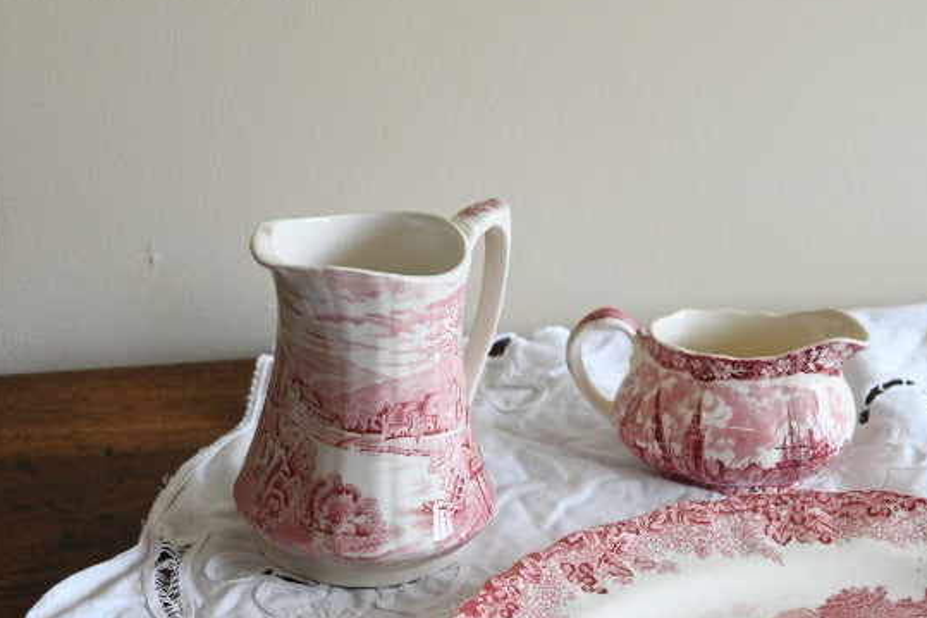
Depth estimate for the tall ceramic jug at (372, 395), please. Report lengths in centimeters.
That's 103.3 cm.
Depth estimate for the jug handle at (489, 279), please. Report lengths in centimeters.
That's 112.5 cm.
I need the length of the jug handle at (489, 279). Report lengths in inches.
Around 3.4 in long.
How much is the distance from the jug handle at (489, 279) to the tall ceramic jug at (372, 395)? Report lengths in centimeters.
11.2 cm or so.
